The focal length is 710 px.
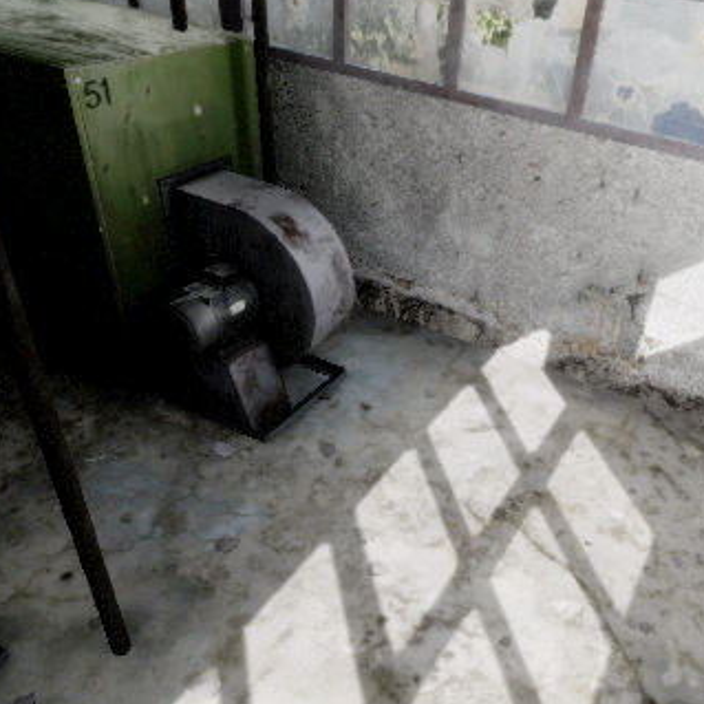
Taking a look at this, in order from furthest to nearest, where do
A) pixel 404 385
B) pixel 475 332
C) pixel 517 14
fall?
pixel 517 14, pixel 475 332, pixel 404 385

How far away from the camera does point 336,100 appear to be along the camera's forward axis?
8.00 meters

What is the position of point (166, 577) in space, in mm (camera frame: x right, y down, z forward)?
(-1357, 1728, 5488)

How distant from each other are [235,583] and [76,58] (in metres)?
4.11

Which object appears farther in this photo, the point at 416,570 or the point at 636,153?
the point at 636,153

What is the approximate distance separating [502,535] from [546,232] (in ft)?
10.6

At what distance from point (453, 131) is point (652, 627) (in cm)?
509

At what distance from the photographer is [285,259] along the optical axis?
6403 mm

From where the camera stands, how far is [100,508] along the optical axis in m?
6.12

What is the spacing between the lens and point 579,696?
448cm

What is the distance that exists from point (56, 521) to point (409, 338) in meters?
4.17

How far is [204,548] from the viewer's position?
5.72 m

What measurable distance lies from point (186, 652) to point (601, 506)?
3.62 meters

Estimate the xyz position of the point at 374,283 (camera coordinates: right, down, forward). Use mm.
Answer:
(335, -789, 8816)

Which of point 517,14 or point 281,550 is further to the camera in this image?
point 517,14

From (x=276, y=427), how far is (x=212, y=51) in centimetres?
334

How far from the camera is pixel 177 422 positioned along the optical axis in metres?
7.08

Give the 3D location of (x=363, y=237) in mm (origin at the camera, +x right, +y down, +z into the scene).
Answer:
(201, -1304, 8602)

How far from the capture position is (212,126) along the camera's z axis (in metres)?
7.03

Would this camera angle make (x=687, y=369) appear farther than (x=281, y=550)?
Yes

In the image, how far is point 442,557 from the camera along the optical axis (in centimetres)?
557

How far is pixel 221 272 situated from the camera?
6518 millimetres

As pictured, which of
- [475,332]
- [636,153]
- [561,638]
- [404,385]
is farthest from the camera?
[475,332]
